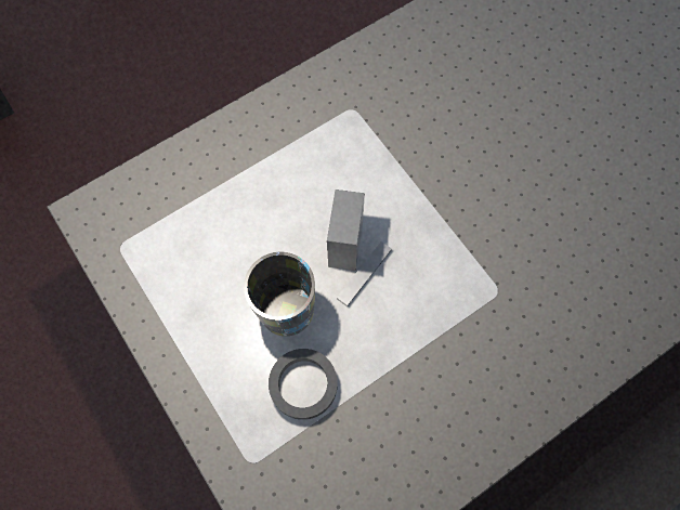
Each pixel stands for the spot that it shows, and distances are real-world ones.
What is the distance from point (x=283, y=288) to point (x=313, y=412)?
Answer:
About 0.209 m
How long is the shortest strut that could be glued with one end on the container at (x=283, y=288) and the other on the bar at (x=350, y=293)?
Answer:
About 0.038 m
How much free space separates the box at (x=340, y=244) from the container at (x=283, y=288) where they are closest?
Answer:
About 0.049 m
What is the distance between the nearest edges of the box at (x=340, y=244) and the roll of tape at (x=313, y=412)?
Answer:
About 0.147 m
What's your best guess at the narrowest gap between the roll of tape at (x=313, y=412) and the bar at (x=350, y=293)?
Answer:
About 0.092 m
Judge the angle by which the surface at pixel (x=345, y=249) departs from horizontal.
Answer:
About 90 deg
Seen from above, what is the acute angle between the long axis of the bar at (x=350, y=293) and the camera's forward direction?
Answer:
About 38 deg
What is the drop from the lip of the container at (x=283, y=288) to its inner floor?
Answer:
About 0.124 m
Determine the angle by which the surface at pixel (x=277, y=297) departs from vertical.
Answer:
About 90 deg
